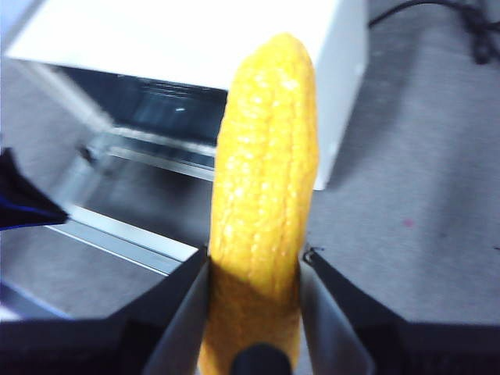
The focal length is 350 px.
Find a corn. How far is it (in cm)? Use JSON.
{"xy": [266, 173], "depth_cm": 10.8}
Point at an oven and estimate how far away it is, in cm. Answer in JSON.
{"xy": [235, 47], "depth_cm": 31.6}
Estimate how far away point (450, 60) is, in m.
0.49
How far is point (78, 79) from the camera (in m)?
0.47
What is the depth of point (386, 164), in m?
0.45
